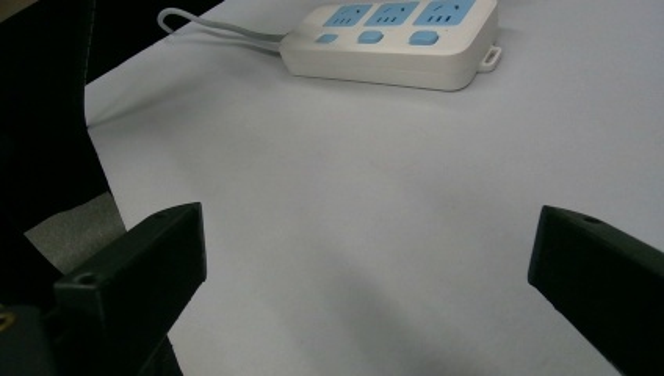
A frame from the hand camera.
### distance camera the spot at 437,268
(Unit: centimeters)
~15.5 centimeters

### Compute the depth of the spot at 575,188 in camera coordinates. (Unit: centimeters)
~15.7 centimeters

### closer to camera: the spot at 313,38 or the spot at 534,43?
the spot at 534,43

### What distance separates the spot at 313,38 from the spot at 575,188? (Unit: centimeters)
~21.4 centimeters

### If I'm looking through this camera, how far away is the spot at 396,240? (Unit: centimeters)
~17.2 centimeters

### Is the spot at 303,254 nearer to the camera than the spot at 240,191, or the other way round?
the spot at 303,254

